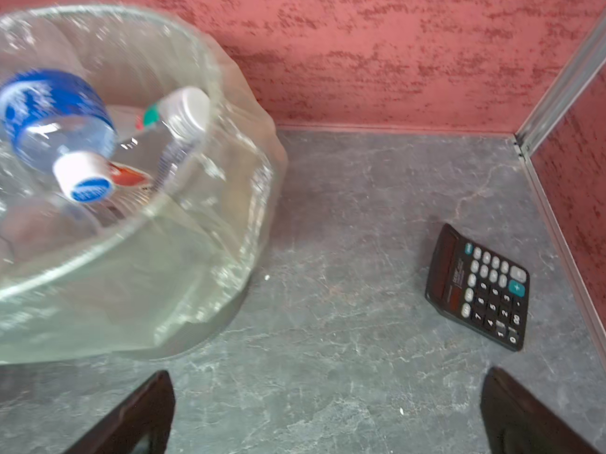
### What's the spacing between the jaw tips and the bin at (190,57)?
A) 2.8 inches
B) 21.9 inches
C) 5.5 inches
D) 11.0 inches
D) 11.0 inches

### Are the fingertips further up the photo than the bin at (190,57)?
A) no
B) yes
A) no

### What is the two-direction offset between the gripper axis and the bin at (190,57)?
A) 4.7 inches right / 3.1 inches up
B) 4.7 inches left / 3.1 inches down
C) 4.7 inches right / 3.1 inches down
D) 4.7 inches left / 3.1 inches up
D) 4.7 inches left / 3.1 inches up

